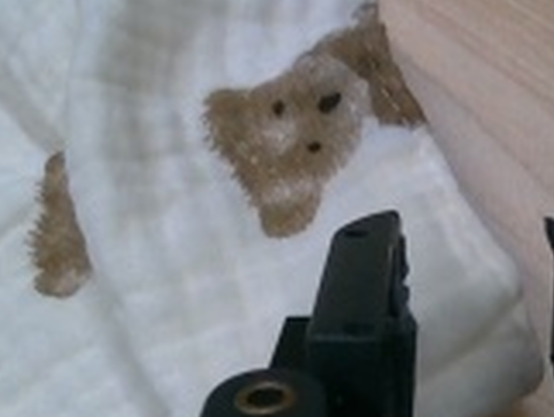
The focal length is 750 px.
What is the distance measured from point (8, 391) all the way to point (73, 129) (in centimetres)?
5.5

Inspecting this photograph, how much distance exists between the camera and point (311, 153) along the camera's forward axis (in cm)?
15.8

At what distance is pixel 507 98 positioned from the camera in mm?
154

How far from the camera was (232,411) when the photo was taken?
0.067m

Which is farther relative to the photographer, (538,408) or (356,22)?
(356,22)

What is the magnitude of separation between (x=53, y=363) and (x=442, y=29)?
0.107 metres

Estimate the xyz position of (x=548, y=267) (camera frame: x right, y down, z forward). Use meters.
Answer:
(0.050, 0.011, 0.131)

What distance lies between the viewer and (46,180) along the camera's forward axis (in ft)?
0.571

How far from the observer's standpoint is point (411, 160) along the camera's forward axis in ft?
0.485

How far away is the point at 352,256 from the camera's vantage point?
0.087 metres

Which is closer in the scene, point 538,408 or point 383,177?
point 538,408

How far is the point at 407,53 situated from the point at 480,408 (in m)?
0.088

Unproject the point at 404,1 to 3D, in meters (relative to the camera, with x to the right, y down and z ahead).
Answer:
(0.030, -0.049, 0.175)

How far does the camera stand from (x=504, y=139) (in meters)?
0.150

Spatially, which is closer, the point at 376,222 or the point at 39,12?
the point at 376,222

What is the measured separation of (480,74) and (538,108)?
0.016m

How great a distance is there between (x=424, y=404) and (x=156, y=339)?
0.056 metres

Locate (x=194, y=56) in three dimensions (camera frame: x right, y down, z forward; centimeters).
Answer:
(-1.8, -3.5, 17.9)

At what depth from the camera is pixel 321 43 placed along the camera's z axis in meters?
0.172

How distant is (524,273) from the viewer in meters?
0.125

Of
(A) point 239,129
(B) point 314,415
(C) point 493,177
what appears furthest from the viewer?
(A) point 239,129

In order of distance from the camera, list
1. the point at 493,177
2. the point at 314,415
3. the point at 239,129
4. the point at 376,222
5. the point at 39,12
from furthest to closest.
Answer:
the point at 39,12 > the point at 239,129 > the point at 493,177 > the point at 376,222 > the point at 314,415

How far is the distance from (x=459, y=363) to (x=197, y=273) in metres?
0.055
